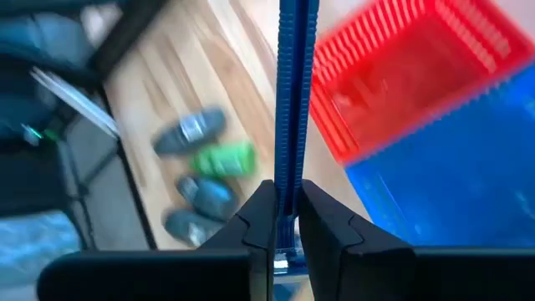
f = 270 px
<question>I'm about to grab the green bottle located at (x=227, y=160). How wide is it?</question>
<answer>4.0 centimeters</answer>
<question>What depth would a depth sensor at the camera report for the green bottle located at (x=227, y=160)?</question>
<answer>33.7 centimeters</answer>
